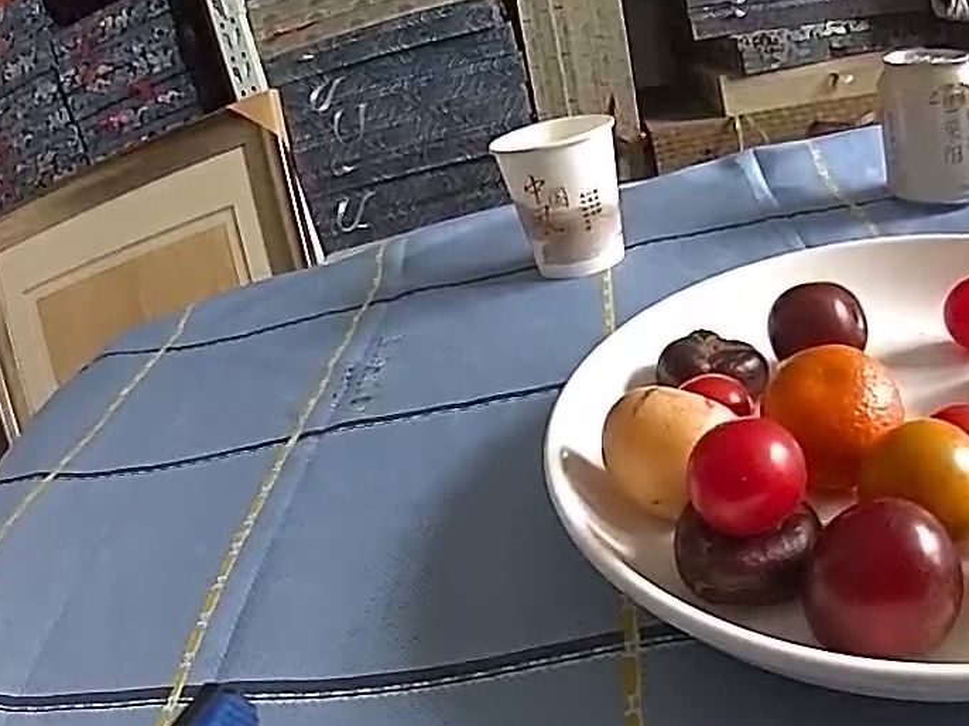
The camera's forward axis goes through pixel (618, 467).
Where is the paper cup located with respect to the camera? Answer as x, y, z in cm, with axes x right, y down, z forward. (-2.8, -14.2, 47.1)
